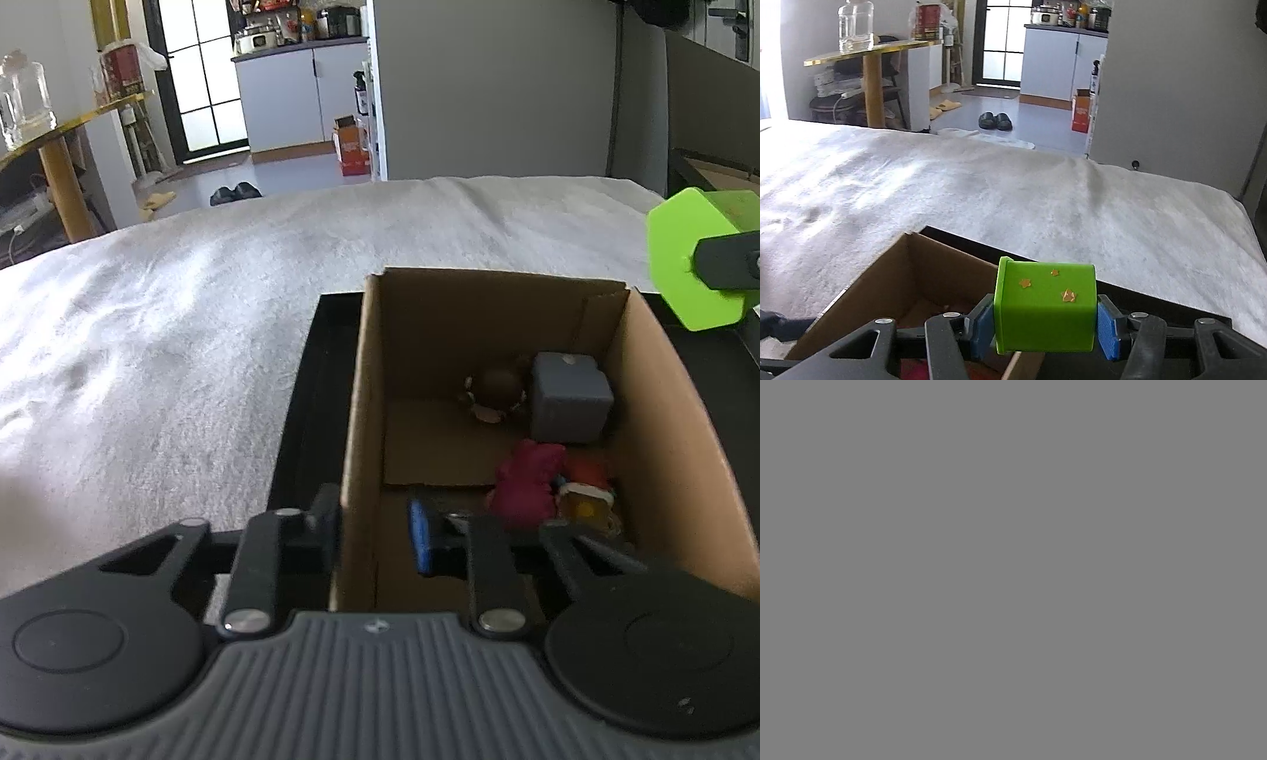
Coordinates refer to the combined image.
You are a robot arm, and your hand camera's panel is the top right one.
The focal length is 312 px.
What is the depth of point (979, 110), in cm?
227.6
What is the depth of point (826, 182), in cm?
49.4
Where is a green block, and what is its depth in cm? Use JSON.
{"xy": [1044, 309], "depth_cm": 11.6}
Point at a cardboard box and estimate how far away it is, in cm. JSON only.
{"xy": [920, 268], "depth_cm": 27.1}
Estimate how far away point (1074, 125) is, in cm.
202.0
